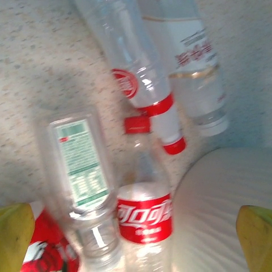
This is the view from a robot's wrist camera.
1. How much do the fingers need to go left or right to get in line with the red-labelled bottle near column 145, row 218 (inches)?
Right 0.4 in
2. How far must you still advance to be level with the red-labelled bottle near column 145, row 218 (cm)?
About 8.9 cm
